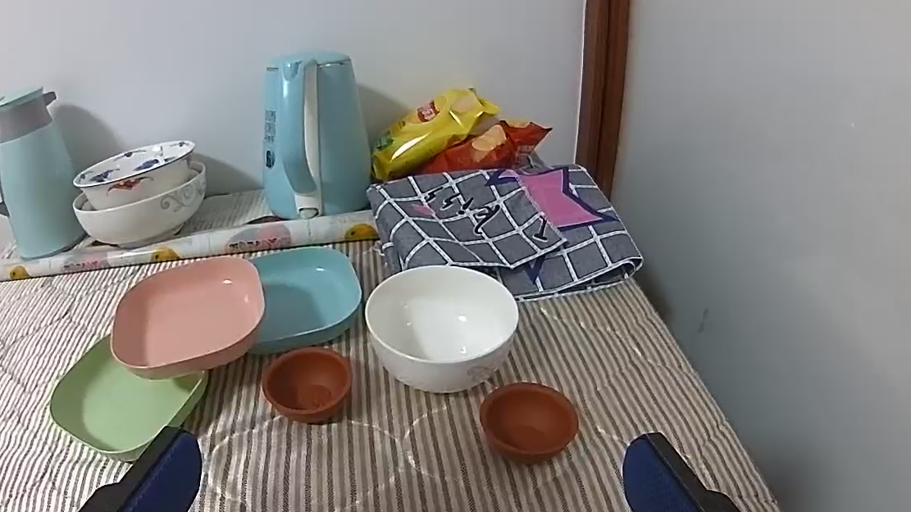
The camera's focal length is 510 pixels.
Would the blue kettle at (317, 143) go between two walls 0.3m apart? Return JSON.

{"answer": true}

Which is at less depth: the blue plate at (312, 287) or the pink plate at (194, 317)? Return JSON.

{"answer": "pink plate"}

